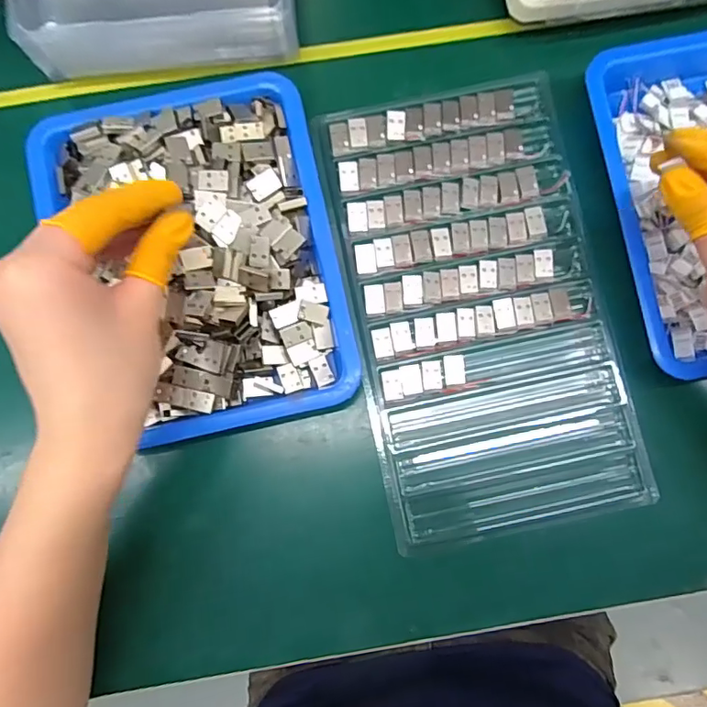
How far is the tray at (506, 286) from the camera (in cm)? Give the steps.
Edges: (442, 92), (530, 528)
Physical size ≈ 28.7 cm
Size in pixels = √((530 - 442)² + (528 - 92)²) = 445 px
Focal length ≈ 510 px
Depth = focal length × physical size / size in pixels = 510 × 28.7 / 445 = 32.9 cm
